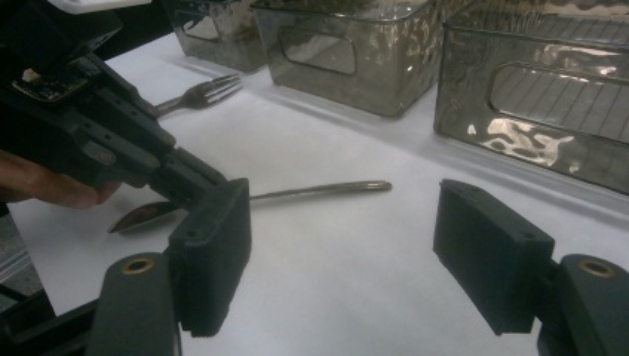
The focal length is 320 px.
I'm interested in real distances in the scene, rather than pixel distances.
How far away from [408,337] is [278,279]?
69 mm

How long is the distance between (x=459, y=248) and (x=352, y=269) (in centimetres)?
8.8

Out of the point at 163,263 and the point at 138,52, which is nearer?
the point at 163,263

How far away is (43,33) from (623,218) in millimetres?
290

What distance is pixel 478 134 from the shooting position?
210mm

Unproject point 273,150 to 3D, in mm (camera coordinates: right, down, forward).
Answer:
(-32, -22, 254)

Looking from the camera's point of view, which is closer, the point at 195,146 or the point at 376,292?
the point at 376,292

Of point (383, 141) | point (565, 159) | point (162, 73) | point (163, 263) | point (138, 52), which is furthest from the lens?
point (138, 52)

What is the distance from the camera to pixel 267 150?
255mm

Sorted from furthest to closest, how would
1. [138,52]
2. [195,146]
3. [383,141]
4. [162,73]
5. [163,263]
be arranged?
[138,52] > [162,73] > [195,146] > [383,141] > [163,263]

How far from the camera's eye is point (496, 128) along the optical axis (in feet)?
0.654

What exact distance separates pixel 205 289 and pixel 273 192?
0.150 m

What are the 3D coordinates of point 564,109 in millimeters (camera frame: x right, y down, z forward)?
(149, -41, 190)

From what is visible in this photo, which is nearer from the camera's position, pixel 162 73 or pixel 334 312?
pixel 334 312

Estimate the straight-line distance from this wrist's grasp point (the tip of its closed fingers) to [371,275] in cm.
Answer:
7.1

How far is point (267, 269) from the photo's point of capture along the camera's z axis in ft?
0.579

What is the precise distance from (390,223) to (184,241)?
140 millimetres

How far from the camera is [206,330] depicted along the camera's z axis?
70 millimetres

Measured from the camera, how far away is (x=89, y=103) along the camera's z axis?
180 mm

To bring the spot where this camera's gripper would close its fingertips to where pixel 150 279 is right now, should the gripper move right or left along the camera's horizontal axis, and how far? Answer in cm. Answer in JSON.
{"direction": "left", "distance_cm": 3.9}

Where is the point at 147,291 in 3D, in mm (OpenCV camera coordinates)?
(-29, 20, 57)

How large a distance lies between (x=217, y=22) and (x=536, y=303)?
1.197 ft

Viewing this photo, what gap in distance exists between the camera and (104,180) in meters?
0.162

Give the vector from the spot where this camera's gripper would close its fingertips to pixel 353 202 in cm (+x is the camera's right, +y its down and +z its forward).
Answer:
(1.6, 0.9, 9.0)

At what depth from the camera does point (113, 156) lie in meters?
0.162

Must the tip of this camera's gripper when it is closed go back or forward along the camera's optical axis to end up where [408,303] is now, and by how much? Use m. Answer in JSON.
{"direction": "forward", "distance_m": 0.039}

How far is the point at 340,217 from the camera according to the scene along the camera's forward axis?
0.641 ft
